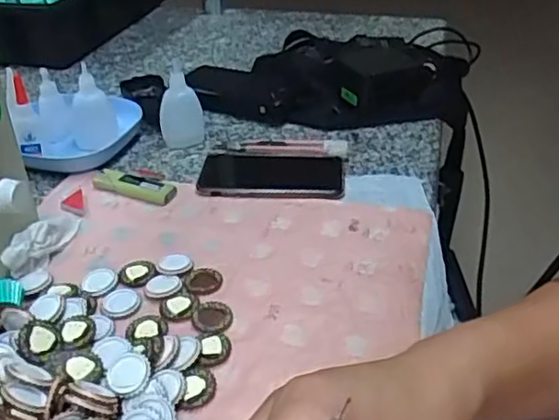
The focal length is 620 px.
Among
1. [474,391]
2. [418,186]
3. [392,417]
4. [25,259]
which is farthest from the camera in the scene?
[418,186]

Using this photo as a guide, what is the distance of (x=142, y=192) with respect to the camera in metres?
0.583

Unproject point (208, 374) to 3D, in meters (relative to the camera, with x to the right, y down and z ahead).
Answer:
(-0.046, 0.106, 0.408)

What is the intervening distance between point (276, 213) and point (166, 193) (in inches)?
4.18

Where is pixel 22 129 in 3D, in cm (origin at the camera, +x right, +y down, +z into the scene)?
(-25.9, -8.1, 61.9)

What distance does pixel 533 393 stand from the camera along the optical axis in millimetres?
326

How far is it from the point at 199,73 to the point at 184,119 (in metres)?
0.140

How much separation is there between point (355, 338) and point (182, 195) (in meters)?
0.233

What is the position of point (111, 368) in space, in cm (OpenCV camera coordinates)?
(-10.6, 9.9, 39.6)

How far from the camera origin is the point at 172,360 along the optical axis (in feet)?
1.339

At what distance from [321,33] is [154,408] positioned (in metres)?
0.782

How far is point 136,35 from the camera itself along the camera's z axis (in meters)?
0.986

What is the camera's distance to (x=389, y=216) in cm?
55.3

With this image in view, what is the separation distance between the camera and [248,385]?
40.8 centimetres

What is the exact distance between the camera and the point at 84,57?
2.998ft

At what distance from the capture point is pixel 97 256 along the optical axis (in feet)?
1.694

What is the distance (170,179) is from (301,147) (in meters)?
0.142

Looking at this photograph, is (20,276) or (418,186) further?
(418,186)

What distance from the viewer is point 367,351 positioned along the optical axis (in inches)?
16.93

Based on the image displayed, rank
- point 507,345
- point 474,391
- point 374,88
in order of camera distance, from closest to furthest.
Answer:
point 474,391
point 507,345
point 374,88

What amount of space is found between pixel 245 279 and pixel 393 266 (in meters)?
0.118

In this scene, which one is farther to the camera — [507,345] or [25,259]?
[25,259]

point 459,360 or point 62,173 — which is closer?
point 459,360
